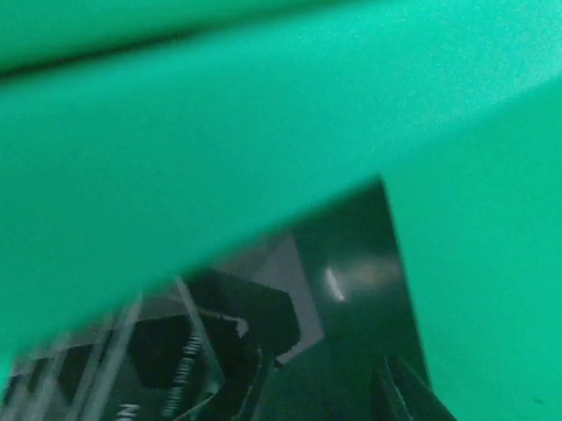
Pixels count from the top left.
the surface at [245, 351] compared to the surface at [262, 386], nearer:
the surface at [262, 386]
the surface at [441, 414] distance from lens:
6.3 centimeters
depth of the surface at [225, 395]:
7.2 centimeters
